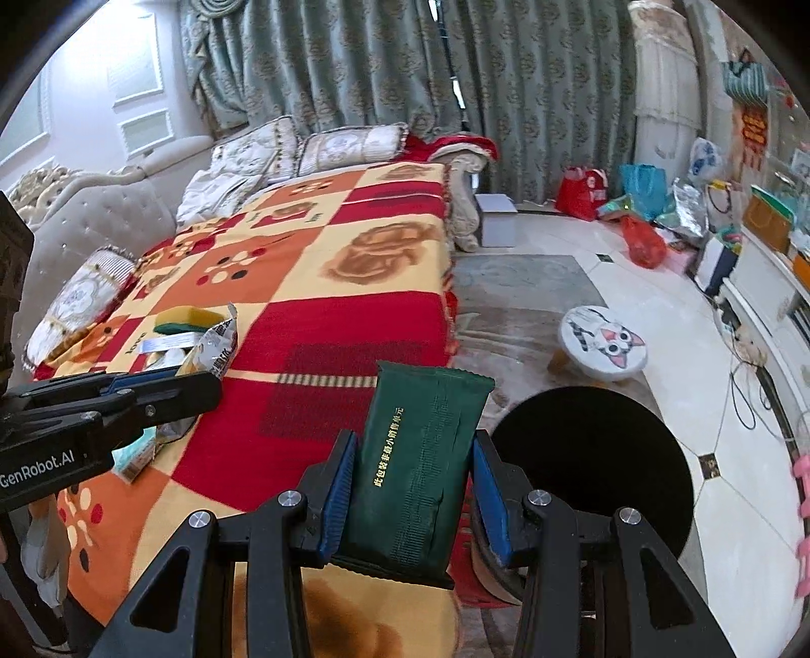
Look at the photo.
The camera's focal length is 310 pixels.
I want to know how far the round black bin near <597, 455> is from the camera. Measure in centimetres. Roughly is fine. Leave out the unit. 27
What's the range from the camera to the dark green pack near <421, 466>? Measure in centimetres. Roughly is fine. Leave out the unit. 10
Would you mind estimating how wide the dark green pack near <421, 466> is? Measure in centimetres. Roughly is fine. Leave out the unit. 4
